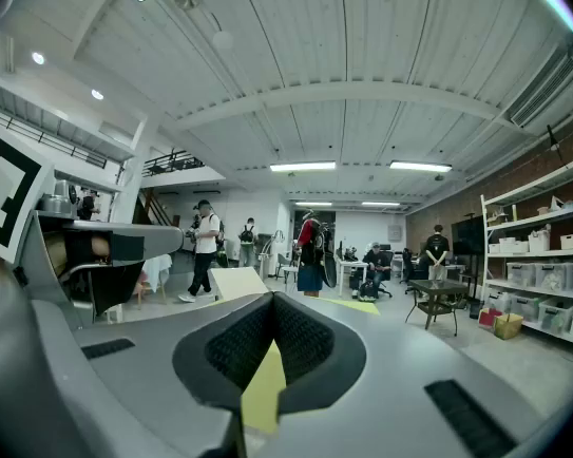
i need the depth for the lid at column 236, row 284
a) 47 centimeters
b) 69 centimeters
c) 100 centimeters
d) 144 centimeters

b)

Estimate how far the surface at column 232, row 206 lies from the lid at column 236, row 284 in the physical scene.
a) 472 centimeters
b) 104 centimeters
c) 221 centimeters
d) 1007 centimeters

a)

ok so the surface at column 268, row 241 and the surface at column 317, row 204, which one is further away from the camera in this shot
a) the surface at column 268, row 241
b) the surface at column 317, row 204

b)

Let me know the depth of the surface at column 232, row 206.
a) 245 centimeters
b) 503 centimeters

b)

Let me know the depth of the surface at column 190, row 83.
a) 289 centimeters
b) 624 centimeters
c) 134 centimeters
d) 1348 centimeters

c)

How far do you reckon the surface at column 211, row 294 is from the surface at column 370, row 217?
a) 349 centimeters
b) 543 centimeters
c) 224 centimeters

b)

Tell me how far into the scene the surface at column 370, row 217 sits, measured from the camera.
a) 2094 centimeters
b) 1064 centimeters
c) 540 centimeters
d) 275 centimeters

c)

